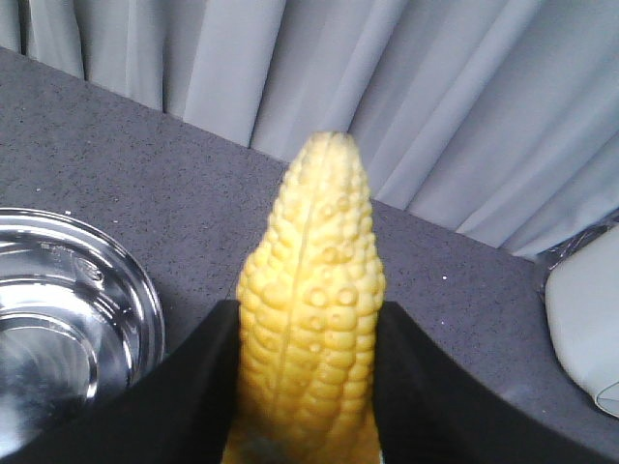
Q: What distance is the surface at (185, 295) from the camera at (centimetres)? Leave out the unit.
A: 51.8
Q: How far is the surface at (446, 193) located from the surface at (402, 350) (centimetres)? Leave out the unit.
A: 60.9
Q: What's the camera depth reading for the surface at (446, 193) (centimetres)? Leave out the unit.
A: 67.3
